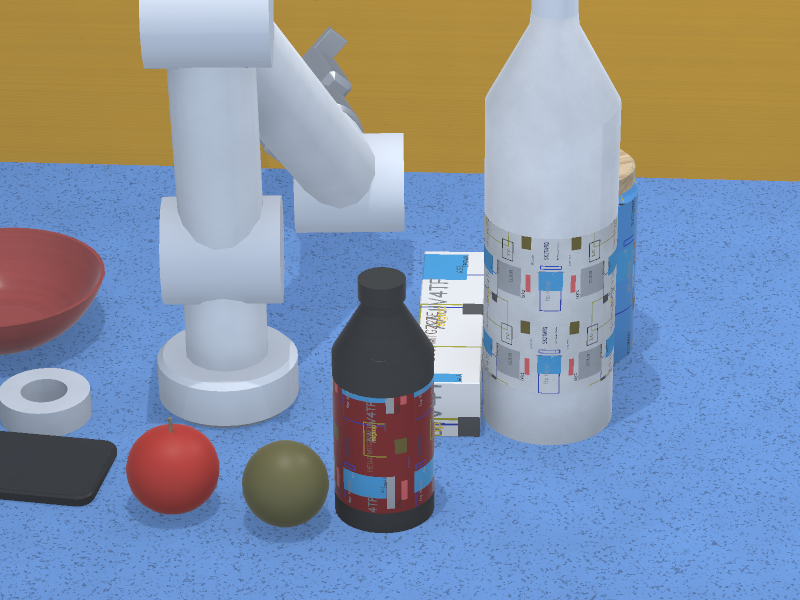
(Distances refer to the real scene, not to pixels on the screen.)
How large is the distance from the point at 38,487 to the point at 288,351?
207mm

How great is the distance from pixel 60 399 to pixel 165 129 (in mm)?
567

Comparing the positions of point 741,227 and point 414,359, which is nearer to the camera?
point 414,359

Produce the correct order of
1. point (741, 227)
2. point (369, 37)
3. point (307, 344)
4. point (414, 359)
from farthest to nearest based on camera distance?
point (369, 37), point (741, 227), point (307, 344), point (414, 359)

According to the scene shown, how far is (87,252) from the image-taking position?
2.03m

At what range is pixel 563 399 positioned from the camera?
1.85 m

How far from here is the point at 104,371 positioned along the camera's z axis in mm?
1958

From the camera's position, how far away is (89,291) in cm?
200.6

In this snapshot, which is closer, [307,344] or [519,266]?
[519,266]

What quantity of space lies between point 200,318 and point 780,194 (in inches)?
21.74

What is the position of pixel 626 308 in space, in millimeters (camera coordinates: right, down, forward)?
(158, 6, 1938)

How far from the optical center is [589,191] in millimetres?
1782

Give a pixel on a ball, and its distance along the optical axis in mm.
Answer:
(285,483), 1744 mm

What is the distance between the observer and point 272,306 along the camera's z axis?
2041 millimetres

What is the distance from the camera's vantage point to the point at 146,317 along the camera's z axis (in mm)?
2028

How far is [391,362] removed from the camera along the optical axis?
5.632ft

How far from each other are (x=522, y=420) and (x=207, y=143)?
28.5 cm

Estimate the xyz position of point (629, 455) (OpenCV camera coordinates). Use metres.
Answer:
(0.153, 0.104, 1.852)
